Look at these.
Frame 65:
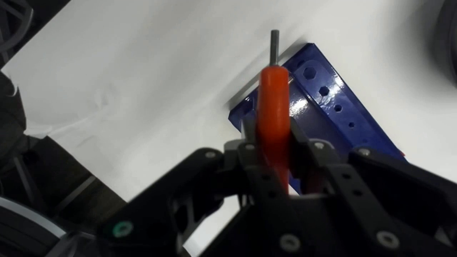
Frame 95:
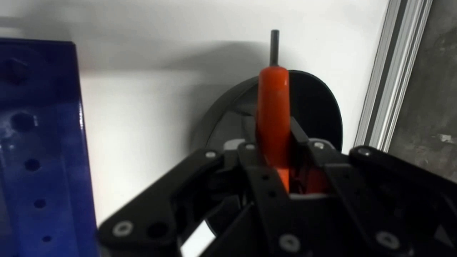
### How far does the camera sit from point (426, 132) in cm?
Depth: 42.8 cm.

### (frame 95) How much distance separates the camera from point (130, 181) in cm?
It's roughly 28.0 cm from the lens.

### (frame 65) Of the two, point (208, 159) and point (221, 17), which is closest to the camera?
The closer one is point (208, 159).

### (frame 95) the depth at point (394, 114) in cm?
Its depth is about 44.8 cm.

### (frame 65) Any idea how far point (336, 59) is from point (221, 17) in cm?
approx 15.7 cm

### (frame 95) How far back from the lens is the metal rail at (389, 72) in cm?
About 42.7 cm from the camera.

